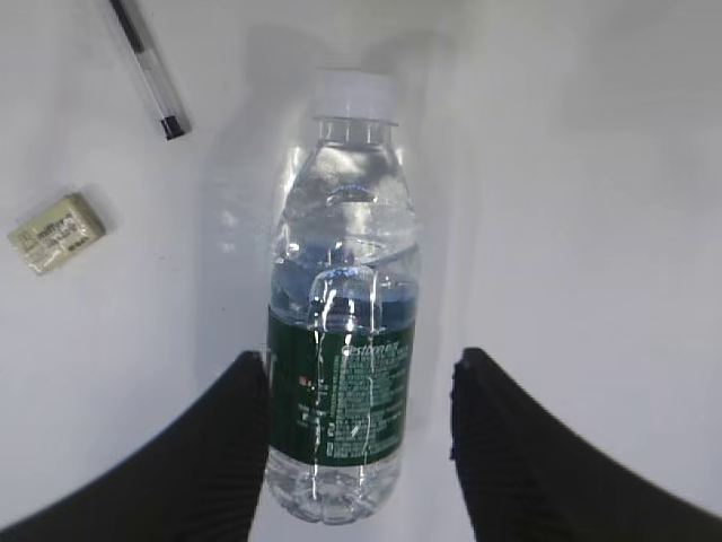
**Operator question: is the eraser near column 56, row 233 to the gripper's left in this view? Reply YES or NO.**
YES

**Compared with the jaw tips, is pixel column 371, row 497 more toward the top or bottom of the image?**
bottom

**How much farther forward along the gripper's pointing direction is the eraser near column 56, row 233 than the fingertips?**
123 mm

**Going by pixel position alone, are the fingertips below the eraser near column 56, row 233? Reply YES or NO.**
YES

